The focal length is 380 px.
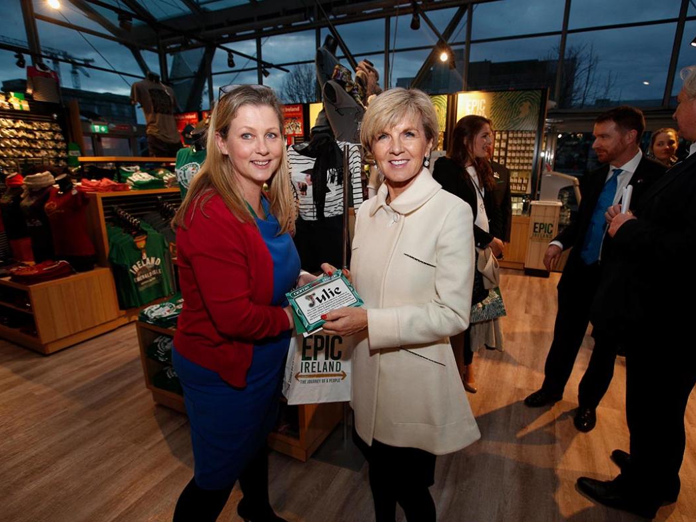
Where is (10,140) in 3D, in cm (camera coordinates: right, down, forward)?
(-538, -193, 617)

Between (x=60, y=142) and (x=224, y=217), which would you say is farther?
(x=60, y=142)

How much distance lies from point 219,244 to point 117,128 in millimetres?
12588

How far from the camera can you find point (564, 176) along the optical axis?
620 cm

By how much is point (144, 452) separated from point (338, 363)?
1.62 m

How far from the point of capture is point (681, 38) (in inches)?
275

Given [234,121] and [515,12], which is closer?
[234,121]

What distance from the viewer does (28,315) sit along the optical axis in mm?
3978

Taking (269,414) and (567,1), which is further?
(567,1)

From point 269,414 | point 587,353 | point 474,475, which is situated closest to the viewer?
point 269,414

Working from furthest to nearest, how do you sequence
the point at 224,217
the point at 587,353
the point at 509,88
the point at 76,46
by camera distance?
1. the point at 76,46
2. the point at 509,88
3. the point at 587,353
4. the point at 224,217

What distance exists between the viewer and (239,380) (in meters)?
1.25

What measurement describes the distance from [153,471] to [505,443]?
2.19 metres

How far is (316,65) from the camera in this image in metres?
2.38

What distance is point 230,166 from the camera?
1281mm

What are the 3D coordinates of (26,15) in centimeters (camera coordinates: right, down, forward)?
(-722, -553, 871)

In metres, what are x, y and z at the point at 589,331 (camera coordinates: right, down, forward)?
(2.78, 0.82, 4.25)

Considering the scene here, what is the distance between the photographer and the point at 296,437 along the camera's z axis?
229 centimetres

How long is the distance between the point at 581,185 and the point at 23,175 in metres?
6.18

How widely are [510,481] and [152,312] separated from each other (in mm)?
2553

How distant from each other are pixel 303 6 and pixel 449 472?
11746 millimetres

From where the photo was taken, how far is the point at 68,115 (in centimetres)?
689

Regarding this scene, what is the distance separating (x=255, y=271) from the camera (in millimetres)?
1216
